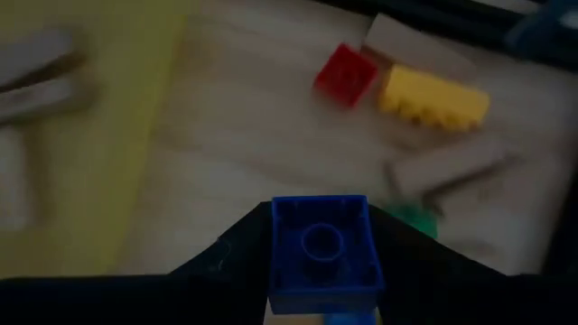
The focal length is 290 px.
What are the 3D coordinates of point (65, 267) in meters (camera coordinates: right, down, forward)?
(-0.177, 0.081, 0.227)

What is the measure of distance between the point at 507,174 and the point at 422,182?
61mm

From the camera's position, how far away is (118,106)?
219mm

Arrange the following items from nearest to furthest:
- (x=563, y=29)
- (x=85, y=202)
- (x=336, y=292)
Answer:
(x=336, y=292)
(x=563, y=29)
(x=85, y=202)

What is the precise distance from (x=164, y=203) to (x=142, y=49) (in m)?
0.116

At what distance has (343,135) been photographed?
218 millimetres

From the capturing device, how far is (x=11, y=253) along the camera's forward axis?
227mm

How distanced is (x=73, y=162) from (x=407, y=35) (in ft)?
0.860

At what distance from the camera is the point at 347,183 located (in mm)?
219

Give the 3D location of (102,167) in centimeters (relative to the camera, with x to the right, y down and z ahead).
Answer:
(-14.4, 0.3, 22.2)

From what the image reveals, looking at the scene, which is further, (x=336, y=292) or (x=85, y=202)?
(x=85, y=202)

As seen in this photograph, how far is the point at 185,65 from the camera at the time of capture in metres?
0.217

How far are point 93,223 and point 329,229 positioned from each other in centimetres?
21.6

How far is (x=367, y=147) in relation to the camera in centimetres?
21.8

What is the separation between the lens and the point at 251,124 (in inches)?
8.61

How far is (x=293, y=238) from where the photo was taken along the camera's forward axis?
0.092 m
